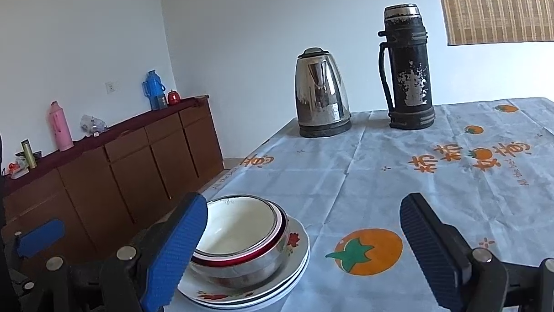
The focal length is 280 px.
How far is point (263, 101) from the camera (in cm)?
243.6
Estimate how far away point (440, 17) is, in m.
1.72
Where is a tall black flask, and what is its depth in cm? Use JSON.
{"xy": [404, 34], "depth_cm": 66.0}
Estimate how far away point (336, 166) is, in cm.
59.5
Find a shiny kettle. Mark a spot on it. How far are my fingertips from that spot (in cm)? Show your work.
Where the fingertips would meet: at (304, 196), depth: about 12.9 cm
Shiny kettle: at (323, 114), depth: about 80.5 cm
Forward = object depth - fingertip depth = 80.5 - 12.9 = 67.6 cm
Right of the fingertips: about 6.0 cm
Down from the fingertips: about -4.8 cm
Straight-line distance = sqrt(forward^2 + right^2 + down^2) = sqrt(67.6^2 + 6.0^2 + (-4.8)^2) = 68.0 cm
